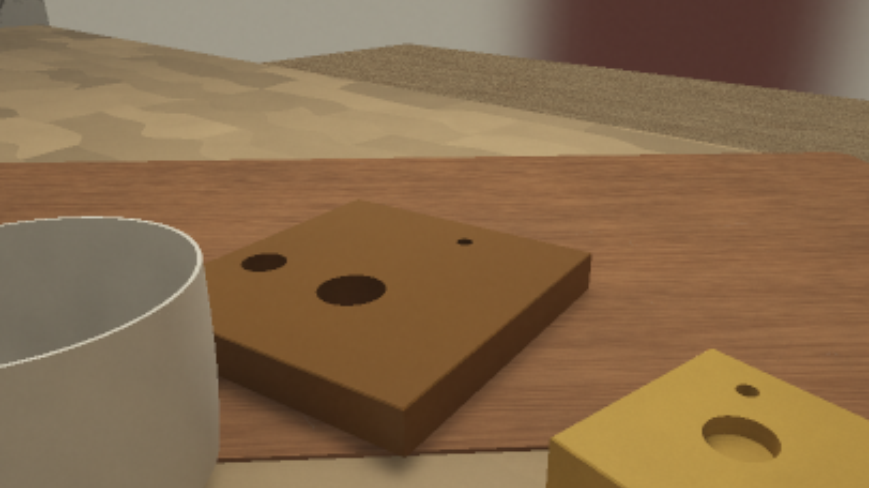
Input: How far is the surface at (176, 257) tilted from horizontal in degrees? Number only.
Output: 90
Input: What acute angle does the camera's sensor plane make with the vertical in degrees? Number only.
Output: 22
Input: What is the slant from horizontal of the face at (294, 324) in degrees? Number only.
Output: 0
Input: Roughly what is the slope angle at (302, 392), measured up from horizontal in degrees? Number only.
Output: 90
